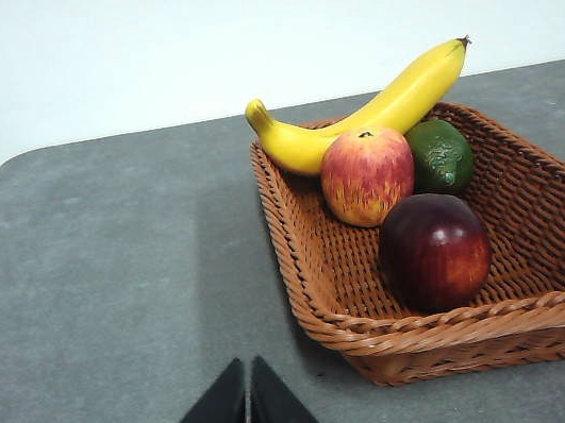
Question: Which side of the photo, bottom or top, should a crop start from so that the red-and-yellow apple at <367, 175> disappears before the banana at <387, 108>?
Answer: Bottom.

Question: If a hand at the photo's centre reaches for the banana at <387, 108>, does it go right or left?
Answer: Right.

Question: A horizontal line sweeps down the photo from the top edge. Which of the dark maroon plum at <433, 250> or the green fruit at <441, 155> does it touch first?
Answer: The green fruit.

